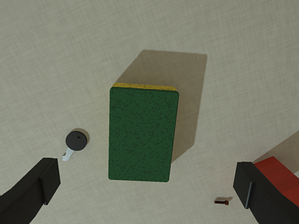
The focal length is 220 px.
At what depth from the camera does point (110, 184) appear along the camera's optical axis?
0.289 metres

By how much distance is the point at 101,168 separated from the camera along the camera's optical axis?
28.1cm

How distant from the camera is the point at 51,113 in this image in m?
0.256

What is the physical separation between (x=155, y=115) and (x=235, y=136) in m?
0.114

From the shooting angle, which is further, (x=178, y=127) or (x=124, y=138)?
(x=178, y=127)

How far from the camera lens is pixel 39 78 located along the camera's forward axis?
0.797ft

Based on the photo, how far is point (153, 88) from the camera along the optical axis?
0.748ft

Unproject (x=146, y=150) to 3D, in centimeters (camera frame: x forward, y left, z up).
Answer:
(24.2, 0.3, -4.3)

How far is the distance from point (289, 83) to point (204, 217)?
21.1cm

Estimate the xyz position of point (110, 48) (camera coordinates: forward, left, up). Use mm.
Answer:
(235, 42, 69)

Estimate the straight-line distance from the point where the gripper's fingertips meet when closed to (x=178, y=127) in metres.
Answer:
0.159

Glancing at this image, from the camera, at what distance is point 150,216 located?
0.307 meters

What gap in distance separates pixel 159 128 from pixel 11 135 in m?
0.182

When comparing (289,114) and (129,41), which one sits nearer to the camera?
(129,41)

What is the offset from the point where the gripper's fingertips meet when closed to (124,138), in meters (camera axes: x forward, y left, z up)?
(0.124, 0.026, 0.002)

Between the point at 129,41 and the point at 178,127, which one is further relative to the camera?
the point at 178,127

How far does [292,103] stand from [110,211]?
10.90 inches

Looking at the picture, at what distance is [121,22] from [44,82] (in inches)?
4.33

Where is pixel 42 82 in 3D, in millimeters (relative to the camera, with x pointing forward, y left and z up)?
(245, 120, 33)

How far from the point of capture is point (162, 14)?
8.91 inches

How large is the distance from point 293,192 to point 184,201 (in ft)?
0.434

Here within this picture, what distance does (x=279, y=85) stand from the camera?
0.833 ft

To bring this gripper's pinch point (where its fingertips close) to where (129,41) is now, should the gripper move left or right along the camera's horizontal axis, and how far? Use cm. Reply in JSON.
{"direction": "left", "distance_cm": 2.1}

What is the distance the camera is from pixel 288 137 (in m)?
0.276
